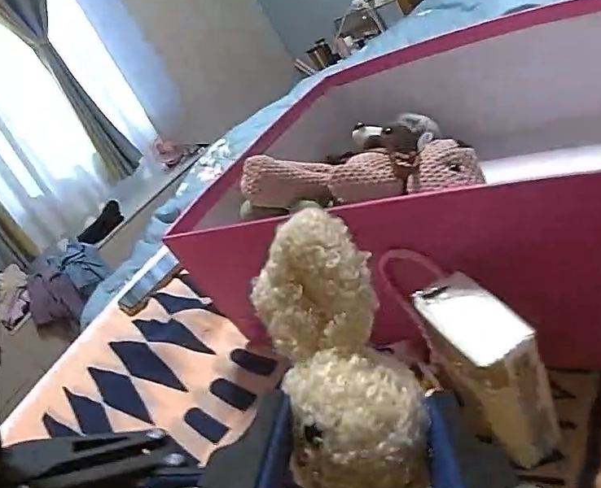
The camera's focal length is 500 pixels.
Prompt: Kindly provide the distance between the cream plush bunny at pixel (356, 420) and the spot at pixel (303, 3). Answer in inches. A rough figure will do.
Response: 117 inches

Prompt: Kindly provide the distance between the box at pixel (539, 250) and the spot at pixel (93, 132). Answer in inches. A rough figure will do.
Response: 108 inches

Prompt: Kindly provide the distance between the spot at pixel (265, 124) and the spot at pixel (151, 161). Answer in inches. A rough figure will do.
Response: 60 inches

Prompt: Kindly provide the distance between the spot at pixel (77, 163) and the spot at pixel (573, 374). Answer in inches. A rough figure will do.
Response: 108 inches

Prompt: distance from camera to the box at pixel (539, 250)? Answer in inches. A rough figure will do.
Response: 7 inches

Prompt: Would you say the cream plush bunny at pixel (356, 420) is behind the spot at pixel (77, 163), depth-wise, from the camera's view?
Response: nope

